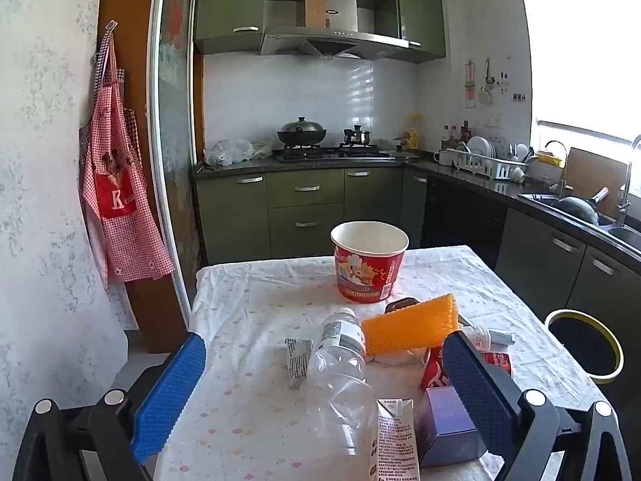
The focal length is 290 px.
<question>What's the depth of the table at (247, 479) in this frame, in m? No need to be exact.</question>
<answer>It's roughly 0.22 m from the lens.</answer>
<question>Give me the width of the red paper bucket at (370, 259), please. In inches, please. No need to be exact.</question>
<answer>4 in</answer>
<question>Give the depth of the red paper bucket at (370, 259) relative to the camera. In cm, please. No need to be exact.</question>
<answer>Estimated at 44 cm.</answer>
